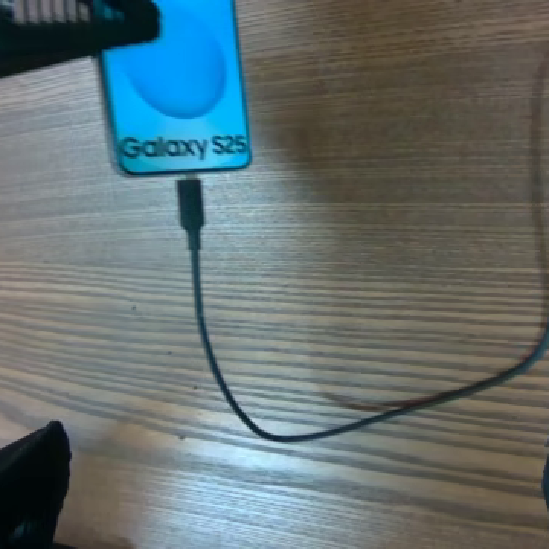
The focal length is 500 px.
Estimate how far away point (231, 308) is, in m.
0.331
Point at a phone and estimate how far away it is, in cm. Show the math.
Pixel: (171, 77)
Opposite edges: (105, 94), (243, 79)
Span in the image = sqrt((243 - 105)^2 + (94 - 79)^2) = 139 px
Real span ≈ 6.3 cm
Distance = focal length * real span / span in the image = 500 * 6.3 / 139 = 22.7 cm
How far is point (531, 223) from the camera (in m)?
0.264
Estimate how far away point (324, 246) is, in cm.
30.5
